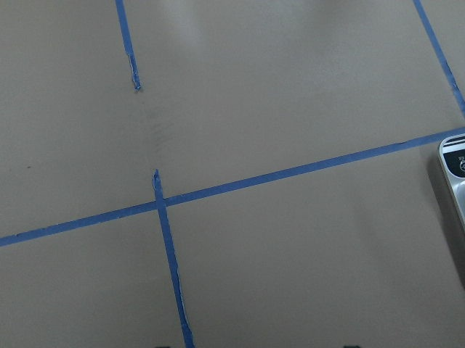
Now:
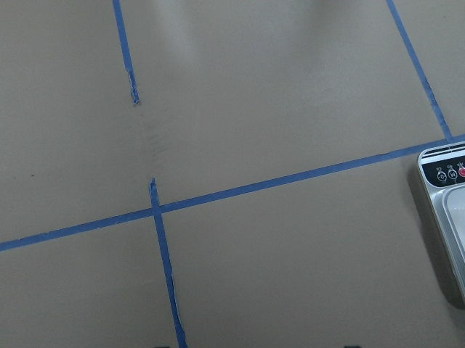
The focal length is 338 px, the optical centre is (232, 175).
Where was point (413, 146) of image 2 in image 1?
[433, 133]
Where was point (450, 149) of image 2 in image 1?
out of view
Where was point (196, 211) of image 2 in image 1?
[202, 204]
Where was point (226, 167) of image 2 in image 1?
[234, 158]
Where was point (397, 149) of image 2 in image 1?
[415, 137]
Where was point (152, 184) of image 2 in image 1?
[156, 176]
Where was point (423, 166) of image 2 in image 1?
[445, 155]
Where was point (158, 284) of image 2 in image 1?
[162, 282]
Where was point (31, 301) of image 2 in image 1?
[29, 300]
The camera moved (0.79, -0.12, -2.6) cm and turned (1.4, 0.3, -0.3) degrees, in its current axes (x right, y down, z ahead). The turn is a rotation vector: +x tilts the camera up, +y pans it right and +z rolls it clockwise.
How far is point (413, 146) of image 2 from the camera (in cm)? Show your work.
In image 1: (433, 133)
Lens distortion: small
Corrected for the turn = (433, 133) rotated by (-1.4, -0.3, 0.3) degrees = (430, 143)
Shift in x = 430 - 413 = 17 px
Pixels from centre = 430 - 232 = 198 px
Depth = (focal length · move right - pixels from centre · move ahead) / shift = (338 · 0.79 - 198 · (-2.6)) / 17 = (267.02 - (-514.8)) / 17 = 781.82 / 17 = 46.0 cm
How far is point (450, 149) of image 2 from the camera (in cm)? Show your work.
In image 1: out of view, so can't triangulate
Depth by eye ≈ 43.1 cm
